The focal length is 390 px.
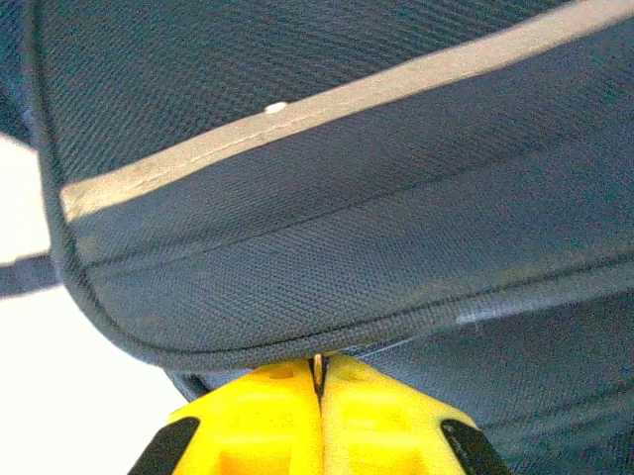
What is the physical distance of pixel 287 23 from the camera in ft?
0.356

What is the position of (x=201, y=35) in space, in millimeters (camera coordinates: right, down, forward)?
(-32, -58, 110)

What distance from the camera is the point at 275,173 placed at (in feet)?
0.333

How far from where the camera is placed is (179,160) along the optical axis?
10.6 cm

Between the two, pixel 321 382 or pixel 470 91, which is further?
pixel 470 91

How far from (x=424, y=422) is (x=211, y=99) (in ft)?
0.306

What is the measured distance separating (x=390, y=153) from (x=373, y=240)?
23 mm

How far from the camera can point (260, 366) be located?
0.296ft

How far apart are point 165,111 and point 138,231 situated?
0.112 feet

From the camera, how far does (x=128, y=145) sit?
10.7 cm

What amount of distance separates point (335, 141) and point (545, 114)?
0.054m

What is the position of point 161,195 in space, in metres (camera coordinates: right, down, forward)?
(-0.041, -0.011, 0.105)

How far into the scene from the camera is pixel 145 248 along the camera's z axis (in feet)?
0.346

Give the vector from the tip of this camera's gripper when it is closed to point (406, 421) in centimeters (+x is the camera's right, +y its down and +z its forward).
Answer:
(1.4, -0.3, -2.9)

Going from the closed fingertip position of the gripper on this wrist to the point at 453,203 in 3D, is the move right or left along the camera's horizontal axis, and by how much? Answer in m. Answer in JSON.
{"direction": "right", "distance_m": 0.033}

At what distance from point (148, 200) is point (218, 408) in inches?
2.44

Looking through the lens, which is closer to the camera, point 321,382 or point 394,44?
point 321,382

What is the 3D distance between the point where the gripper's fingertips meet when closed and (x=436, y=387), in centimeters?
5.2

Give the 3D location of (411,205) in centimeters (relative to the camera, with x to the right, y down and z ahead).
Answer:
(2.4, -0.8, 9.8)

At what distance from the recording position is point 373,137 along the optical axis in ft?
0.331

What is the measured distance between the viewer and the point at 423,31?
0.340 ft

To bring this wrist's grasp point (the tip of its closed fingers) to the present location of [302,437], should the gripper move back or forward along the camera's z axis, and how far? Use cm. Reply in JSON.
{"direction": "back", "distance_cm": 3.6}

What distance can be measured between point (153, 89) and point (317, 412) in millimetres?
95

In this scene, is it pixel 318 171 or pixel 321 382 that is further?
pixel 318 171

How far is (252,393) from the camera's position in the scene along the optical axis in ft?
0.236
